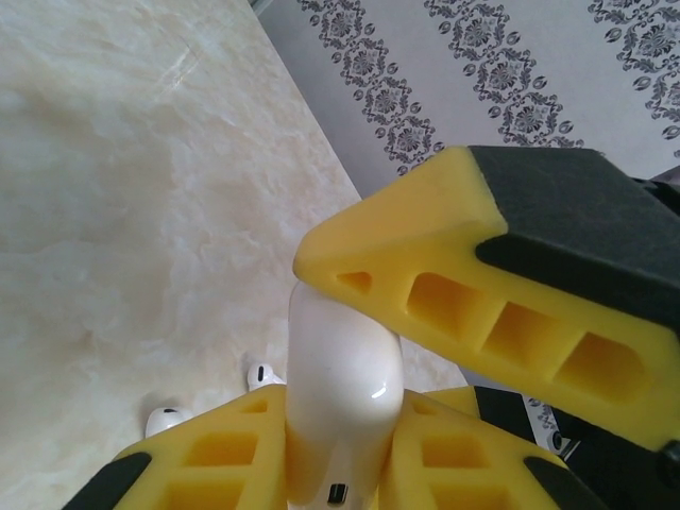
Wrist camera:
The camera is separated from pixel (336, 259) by 2.8 in.
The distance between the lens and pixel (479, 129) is 20.1 in.
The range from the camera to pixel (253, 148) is 14.8 in.
